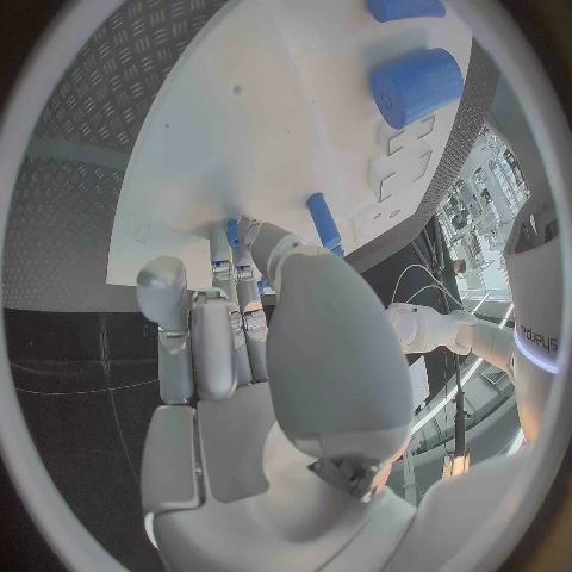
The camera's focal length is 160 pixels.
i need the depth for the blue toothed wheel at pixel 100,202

not in this picture

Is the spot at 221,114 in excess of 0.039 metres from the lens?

yep

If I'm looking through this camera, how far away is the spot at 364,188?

0.154 metres

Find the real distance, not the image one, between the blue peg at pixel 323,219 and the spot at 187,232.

0.113 metres

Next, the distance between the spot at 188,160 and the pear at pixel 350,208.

not found

